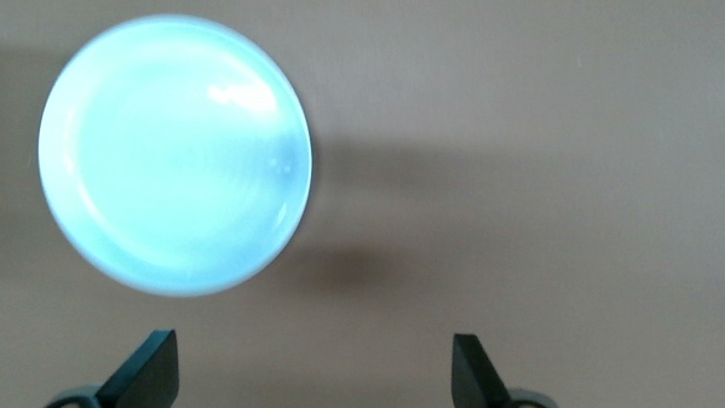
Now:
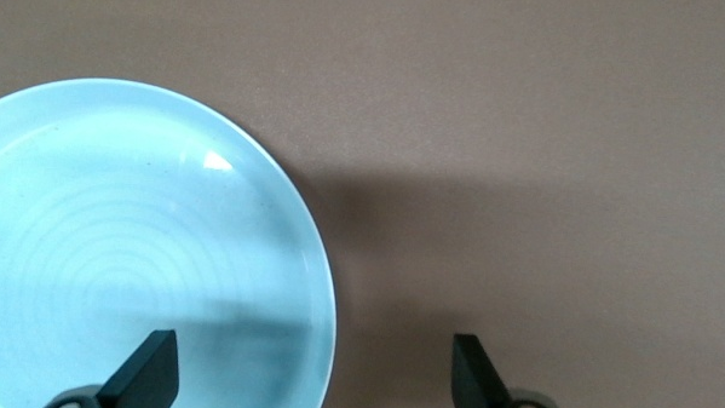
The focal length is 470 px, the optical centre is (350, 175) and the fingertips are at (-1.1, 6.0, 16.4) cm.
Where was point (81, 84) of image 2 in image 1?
[153, 20]
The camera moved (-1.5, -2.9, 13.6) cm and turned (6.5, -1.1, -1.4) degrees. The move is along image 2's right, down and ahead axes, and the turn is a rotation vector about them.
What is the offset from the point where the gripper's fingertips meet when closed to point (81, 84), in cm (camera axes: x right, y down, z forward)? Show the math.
Same point in image 1: (153, 20)
Lens distortion: small
Corrected for the turn = (153, 20) rotated by (-6.5, 1.1, 1.4) degrees = (172, 74)
Shift in x = 172 - 81 = 91 px
Pixels from centre = 172 - 350 = -178 px
Depth = (focal length · move right - pixels from centre · move ahead) / shift = (470 · (-1.5) - (-178) · 13.6) / 91 = (-705 - (-2420.8)) / 91 = 1715.8 / 91 = 18.9 cm
Right of the camera = (x - centre x) · depth / focal length = (81 - 350) · 18.9 / 470 = -10.8 cm
Down from the camera = (y - centre y) · depth / focal length = (84 - 175) · 18.9 / 470 = -3.7 cm
Offset = (right, down, depth) - fingertips = (-10.8, -3.7, 18.9) - (-1.1, 6.0, 16.4) = (-9.7, -9.7, 2.5) cm
If I closed now, would that point be between the fingertips? no
